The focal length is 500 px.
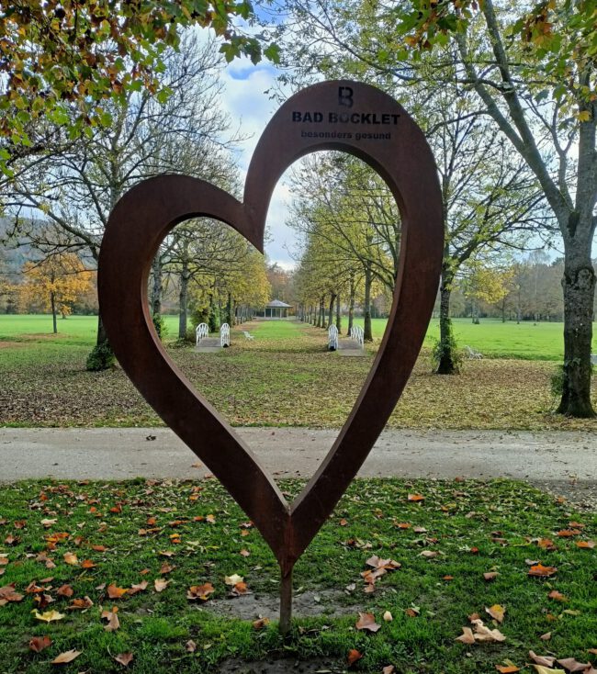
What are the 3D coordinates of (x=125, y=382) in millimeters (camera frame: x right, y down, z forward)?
(-4912, 1290, 14305)

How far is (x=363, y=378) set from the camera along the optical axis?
15.6 m

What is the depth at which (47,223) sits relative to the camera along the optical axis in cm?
1798

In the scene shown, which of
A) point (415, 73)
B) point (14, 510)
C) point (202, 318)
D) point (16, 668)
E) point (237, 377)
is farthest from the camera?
point (202, 318)

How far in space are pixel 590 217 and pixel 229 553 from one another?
8930mm

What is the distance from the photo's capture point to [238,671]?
2850mm

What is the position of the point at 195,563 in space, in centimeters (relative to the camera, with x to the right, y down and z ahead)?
(-83, 182, 406)

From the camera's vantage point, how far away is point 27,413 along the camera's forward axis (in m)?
9.98

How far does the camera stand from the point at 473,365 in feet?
67.5

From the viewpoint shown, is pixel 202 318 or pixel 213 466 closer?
pixel 213 466

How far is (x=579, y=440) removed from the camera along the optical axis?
8047 millimetres

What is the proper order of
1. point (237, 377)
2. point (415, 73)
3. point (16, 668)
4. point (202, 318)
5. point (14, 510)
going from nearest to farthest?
point (16, 668) → point (14, 510) → point (415, 73) → point (237, 377) → point (202, 318)

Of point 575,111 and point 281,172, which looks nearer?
point 281,172

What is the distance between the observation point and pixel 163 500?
5438 millimetres

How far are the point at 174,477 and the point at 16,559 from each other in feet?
7.34

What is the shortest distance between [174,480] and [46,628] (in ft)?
9.43

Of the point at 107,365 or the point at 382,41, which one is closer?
the point at 382,41

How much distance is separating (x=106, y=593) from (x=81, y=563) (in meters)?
0.52

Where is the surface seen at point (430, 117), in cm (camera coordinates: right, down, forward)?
(350, -581, 1338)

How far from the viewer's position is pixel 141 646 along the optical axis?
119 inches

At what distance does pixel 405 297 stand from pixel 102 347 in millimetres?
15363

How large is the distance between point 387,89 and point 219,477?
994cm

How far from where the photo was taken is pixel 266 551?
432cm
